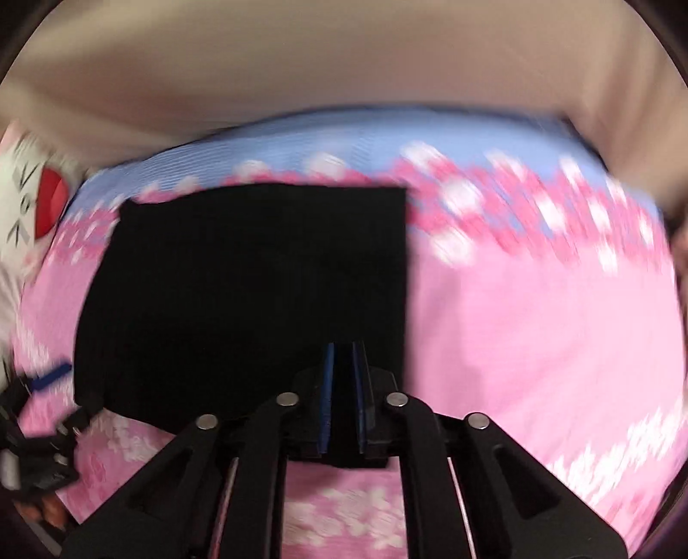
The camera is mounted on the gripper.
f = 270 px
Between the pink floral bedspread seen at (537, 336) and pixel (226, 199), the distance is 29.6 cm.
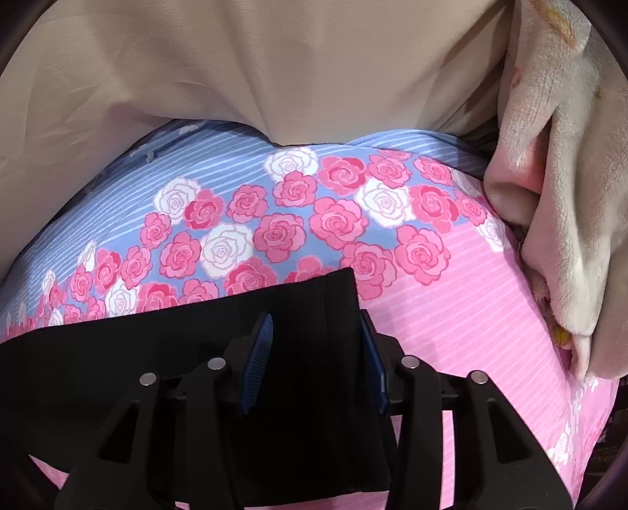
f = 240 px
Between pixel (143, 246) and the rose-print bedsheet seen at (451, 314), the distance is 33.4 cm.
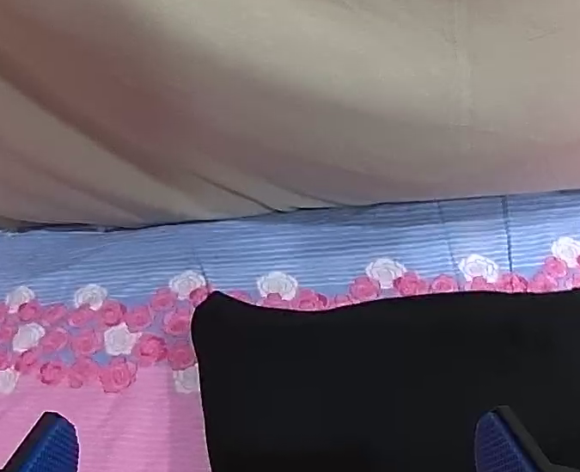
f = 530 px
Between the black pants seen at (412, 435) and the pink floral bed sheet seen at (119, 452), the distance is 23.9 cm.
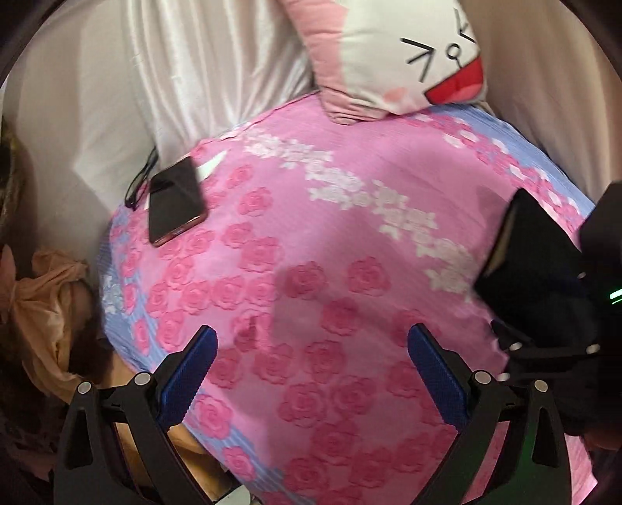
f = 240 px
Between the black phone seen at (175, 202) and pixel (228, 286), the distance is 15.2 cm.
